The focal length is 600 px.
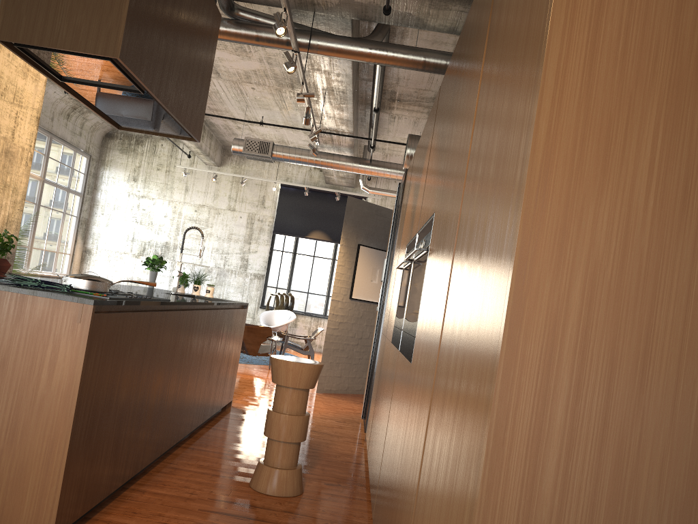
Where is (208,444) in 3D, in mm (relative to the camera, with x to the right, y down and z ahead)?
(-1258, 1462, 5425)

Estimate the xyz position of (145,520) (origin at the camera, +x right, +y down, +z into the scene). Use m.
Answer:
(-1.20, 1.40, 3.55)

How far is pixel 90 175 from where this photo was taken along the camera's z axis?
16689 millimetres

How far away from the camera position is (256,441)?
19.0 ft

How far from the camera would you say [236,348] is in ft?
23.0

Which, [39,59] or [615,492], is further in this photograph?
[39,59]

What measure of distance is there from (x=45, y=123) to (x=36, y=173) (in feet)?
3.90

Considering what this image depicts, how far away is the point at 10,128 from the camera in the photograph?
672 cm

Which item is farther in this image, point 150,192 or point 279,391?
point 150,192

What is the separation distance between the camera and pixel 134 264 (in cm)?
1690

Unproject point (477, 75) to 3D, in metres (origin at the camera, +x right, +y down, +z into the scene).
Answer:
(0.51, -0.81, 2.38)

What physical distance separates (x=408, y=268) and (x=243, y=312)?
10.7ft

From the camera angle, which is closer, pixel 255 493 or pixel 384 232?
pixel 255 493

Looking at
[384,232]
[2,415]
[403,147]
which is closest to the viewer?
[2,415]

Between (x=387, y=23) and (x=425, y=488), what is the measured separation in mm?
6043

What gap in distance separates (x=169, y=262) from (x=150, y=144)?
3.38 meters

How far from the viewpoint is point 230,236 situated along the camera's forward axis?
16.9 meters

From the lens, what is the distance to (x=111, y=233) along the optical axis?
16.9 metres

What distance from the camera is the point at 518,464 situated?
1323 mm

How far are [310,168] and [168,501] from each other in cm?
1384

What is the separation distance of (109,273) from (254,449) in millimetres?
12925

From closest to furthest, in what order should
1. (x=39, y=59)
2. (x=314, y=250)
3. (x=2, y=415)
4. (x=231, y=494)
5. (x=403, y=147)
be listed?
1. (x=2, y=415)
2. (x=39, y=59)
3. (x=231, y=494)
4. (x=403, y=147)
5. (x=314, y=250)

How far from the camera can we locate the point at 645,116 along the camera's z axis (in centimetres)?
135
